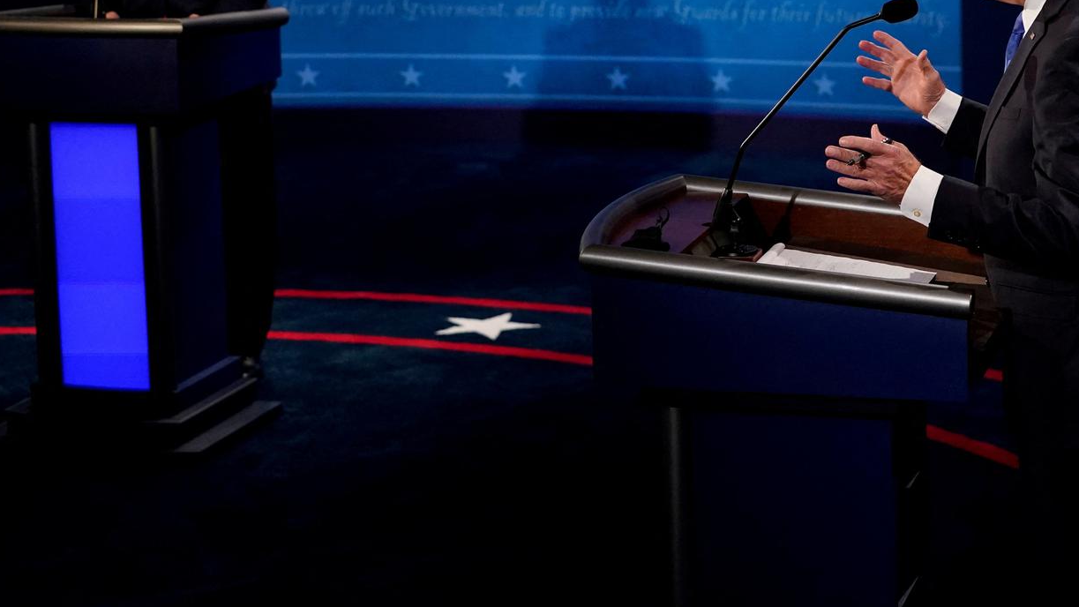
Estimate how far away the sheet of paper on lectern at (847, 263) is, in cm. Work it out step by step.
Endpoints: (764, 252), (935, 278)
Actual size ~ 25.9 cm
Size in the image = sqrt((935 - 764)**2 + (278 - 252)**2) = 173 px
Focal length ~ 1650 px
Distance from the camera = focal length * actual size / size in the image = 1650 * 25.9 / 173 = 247.0 cm
